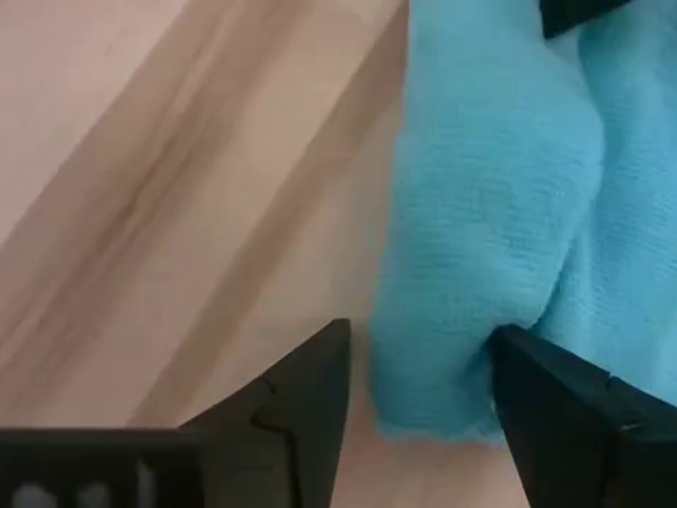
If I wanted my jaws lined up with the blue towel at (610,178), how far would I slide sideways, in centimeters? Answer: 5.2 centimeters right
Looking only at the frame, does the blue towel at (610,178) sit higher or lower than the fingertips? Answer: higher
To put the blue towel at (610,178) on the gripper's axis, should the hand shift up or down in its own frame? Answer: up
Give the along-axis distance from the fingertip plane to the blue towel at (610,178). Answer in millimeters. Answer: 26 millimeters
